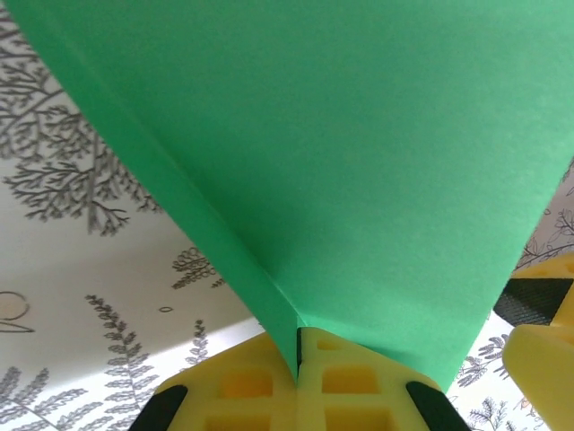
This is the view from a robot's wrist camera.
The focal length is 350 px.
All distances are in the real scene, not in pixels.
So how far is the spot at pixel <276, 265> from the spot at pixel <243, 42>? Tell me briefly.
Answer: Approximately 0.053m.
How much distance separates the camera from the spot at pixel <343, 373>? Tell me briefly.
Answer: About 0.071m.
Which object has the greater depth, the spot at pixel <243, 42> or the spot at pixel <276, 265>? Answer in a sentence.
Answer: My answer is the spot at pixel <276, 265>.
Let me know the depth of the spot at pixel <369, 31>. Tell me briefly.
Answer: About 0.072m.
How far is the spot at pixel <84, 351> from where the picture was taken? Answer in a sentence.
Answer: It's 0.086m away.
